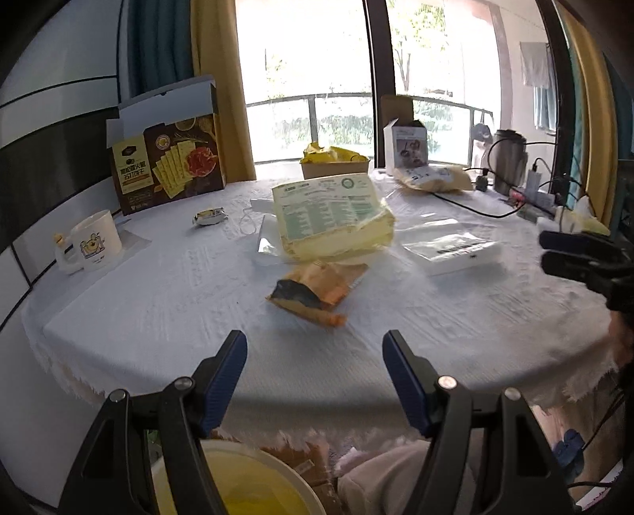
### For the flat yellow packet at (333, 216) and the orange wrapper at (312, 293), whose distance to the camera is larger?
The flat yellow packet

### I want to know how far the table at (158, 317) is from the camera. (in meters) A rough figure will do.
~0.22 meters

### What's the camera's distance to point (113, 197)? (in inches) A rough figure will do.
~23 inches

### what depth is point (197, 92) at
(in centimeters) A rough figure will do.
~48 centimeters

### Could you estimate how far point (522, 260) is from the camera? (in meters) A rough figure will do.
~0.24 meters

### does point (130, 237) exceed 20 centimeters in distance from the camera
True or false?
True

